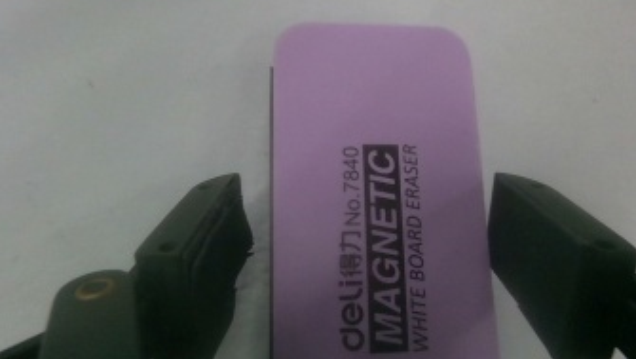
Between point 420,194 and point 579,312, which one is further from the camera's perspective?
point 420,194

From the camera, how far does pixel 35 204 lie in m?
0.117

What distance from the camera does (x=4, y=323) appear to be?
0.366ft

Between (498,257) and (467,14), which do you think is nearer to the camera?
(498,257)

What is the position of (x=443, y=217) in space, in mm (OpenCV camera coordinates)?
(29, 9, 95)

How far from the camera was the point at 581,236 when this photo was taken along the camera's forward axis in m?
0.066

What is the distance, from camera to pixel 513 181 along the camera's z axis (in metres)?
0.087

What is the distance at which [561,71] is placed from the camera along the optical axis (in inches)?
5.36

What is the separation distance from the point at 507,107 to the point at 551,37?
0.031 metres

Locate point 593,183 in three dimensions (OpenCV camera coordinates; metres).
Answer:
(0.089, 0.001, 0.131)

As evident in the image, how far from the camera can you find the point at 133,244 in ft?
0.384

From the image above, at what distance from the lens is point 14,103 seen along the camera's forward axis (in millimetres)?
121

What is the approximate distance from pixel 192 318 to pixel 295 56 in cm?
6.1

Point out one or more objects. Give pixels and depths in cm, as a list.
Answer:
- eraser (371, 139): 9.7 cm

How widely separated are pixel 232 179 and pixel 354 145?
0.029 meters

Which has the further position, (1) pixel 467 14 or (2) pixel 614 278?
(1) pixel 467 14

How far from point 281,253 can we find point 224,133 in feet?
0.161

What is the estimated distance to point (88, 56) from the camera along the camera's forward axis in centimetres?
12.4
